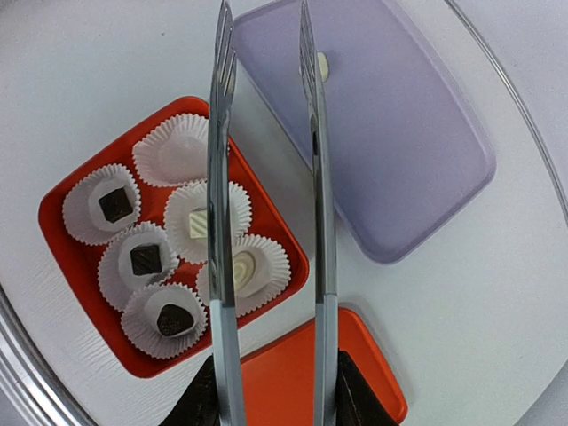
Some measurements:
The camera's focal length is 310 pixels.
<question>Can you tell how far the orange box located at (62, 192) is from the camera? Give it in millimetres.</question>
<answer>231 mm</answer>
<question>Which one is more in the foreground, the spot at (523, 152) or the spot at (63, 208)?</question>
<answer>The spot at (63, 208)</answer>
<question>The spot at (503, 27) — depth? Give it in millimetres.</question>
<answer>297 mm</answer>
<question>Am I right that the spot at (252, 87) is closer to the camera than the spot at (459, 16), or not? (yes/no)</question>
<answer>Yes</answer>
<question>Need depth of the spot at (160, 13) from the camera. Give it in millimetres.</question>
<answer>282 mm</answer>
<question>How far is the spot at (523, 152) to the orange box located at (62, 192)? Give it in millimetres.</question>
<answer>554 mm</answer>
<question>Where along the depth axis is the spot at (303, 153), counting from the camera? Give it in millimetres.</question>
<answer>289 mm</answer>
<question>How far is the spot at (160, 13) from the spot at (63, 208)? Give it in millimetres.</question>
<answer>238 mm</answer>
